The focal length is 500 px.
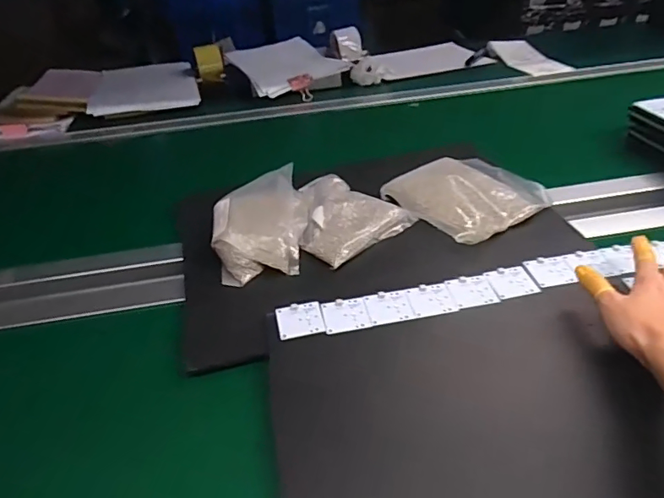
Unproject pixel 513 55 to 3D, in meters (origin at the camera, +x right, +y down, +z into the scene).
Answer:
(0.434, -0.465, 1.194)

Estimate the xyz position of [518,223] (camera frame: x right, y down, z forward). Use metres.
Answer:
(0.240, -0.033, 0.641)

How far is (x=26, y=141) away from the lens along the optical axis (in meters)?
1.028

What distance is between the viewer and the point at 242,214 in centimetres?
63.0

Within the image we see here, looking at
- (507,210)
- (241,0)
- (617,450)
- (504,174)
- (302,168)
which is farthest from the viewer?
(241,0)

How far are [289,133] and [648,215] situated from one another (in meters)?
0.677

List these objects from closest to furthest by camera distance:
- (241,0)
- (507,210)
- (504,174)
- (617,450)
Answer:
(617,450), (507,210), (504,174), (241,0)

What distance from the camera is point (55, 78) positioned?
45.17 inches

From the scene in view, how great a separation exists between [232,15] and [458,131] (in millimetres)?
1482

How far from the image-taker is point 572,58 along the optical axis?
2.283 m

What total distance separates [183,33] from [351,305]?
2016mm

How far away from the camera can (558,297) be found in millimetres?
541

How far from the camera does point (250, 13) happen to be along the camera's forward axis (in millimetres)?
2140

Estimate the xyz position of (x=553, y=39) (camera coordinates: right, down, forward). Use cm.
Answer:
(99.6, -94.3, 223.8)

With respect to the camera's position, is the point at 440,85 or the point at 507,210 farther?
the point at 440,85

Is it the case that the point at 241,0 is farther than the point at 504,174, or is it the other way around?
the point at 241,0

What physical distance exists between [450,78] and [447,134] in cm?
16.0

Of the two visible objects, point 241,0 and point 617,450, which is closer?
point 617,450

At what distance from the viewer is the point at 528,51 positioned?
3.922 feet

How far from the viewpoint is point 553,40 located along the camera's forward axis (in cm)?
223.9

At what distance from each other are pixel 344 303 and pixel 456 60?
33.64 inches

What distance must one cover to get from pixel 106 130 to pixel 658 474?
110.1 cm

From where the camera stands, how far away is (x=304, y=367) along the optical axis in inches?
19.98
